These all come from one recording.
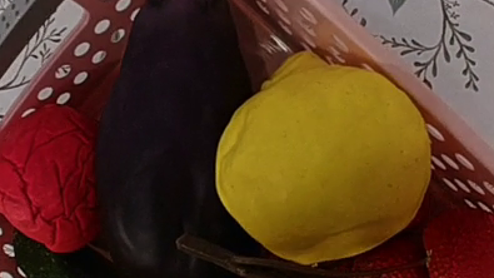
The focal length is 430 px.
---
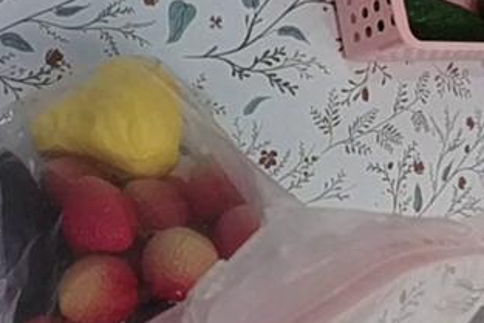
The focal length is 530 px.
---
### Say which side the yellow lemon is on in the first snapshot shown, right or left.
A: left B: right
B

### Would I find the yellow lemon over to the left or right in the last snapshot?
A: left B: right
A

